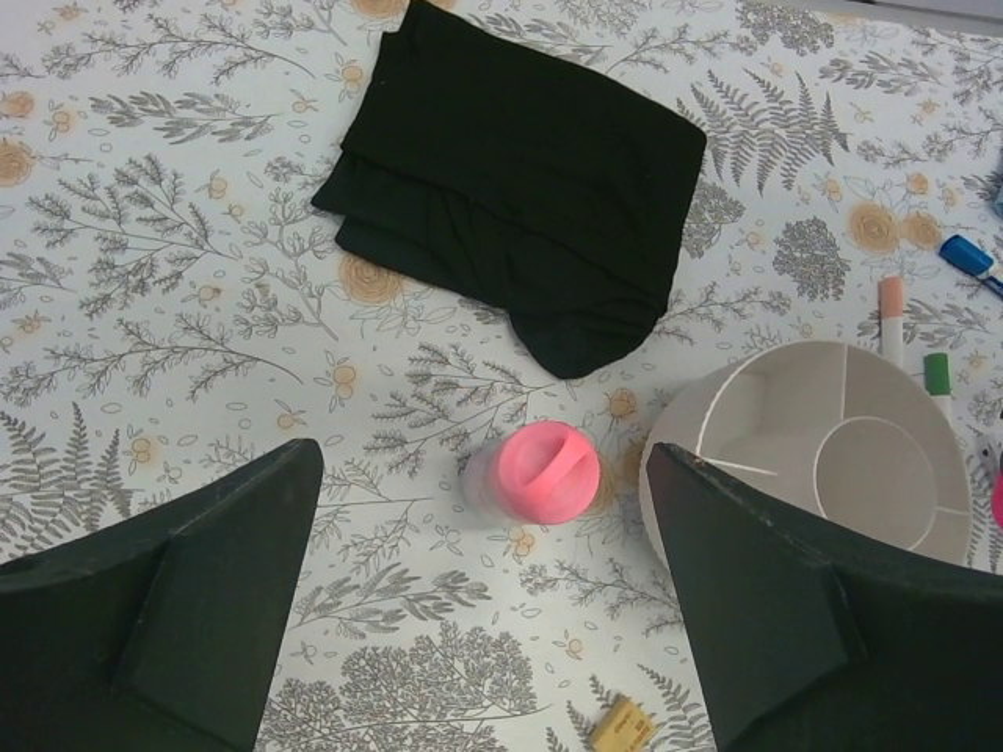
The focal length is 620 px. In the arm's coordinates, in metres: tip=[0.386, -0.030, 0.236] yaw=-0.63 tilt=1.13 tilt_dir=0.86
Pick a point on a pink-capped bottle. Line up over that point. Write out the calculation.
Pink-capped bottle: pixel (535, 477)
Going straight down, the gripper lands at: (422, 501)
Error right in the image ≈ 0.035 m
Error up in the image ≈ 0.003 m
Image right, in the arm's axes = (cos(yaw), sin(yaw)) = (cos(-0.63), sin(-0.63)) = (0.808, -0.589)
Image up, in the arm's axes = (-sin(yaw), cos(yaw)) = (0.589, 0.808)
Move = error right * image right + error up * image up = 0.035 * (0.808, -0.589) + 0.003 * (0.589, 0.808) = (0.030, -0.018) m
Target = tip + move = (0.386, -0.030) + (0.030, -0.018) = (0.416, -0.048) m
Distance to move = sqrt(0.030^2 + (-0.018)^2) = 0.035 m
Lined up already (within 0.02 m)? 0.035 >= 0.02, so no
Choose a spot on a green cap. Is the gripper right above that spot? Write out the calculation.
Green cap: pixel (934, 364)
Going straight down, the gripper lands at: (422, 501)
Error right in the image ≈ 0.348 m
Error up in the image ≈ 0.097 m
Image right, in the arm's axes = (cos(yaw), sin(yaw)) = (cos(-0.63), sin(-0.63)) = (0.808, -0.589)
Image up, in the arm's axes = (-sin(yaw), cos(yaw)) = (0.589, 0.808)
Move = error right * image right + error up * image up = 0.348 * (0.808, -0.589) + 0.097 * (0.589, 0.808) = (0.338, -0.127) m
Target = tip + move = (0.386, -0.030) + (0.338, -0.127) = (0.724, -0.157) m
Distance to move = sqrt(0.338^2 + (-0.127)^2) = 0.361 m
Lined up (within 0.02 m)? 0.361 >= 0.02, so no
